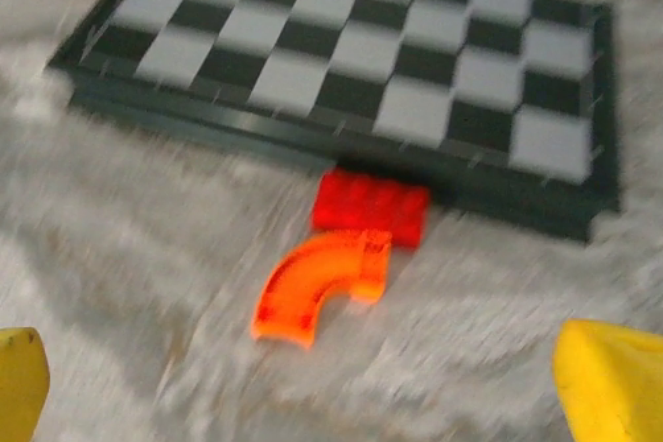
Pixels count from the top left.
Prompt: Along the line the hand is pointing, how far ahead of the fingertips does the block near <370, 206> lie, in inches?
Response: 7.4 inches

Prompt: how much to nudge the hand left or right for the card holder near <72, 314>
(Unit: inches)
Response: Not in this picture

